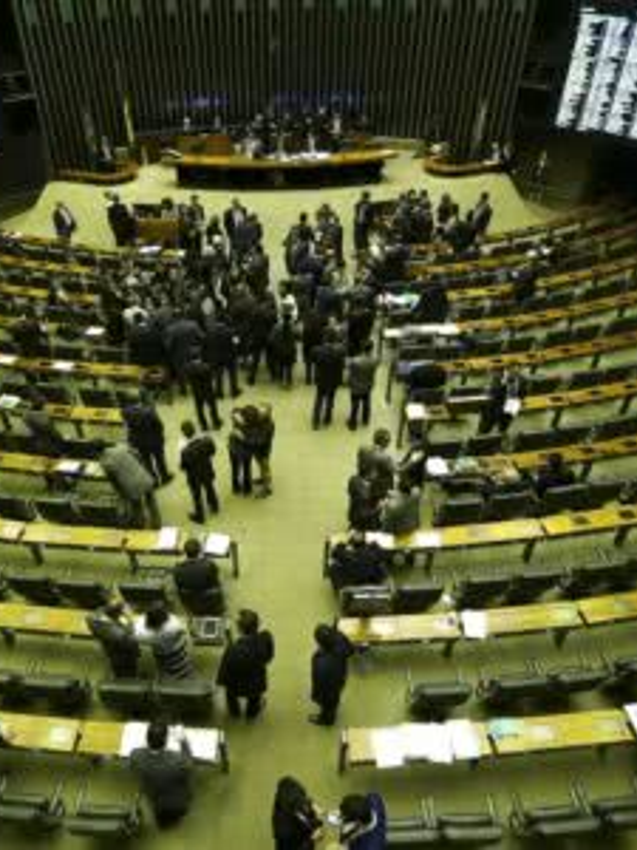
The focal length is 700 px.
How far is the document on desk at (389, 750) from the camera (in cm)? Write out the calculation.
Edges: (388, 727), (388, 768)
Real span ≈ 30.8 cm
Apparent span = 768 - 727 = 41 px
Distance from the camera = focal length × real span / apparent span = 700 × 30.8 / 41 = 525.9 cm
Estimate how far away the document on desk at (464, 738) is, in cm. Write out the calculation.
Edges: (464, 719), (464, 761)
Real span ≈ 30.7 cm
Apparent span = 761 - 719 = 42 px
Distance from the camera = focal length × real span / apparent span = 700 × 30.7 / 42 = 511.7 cm
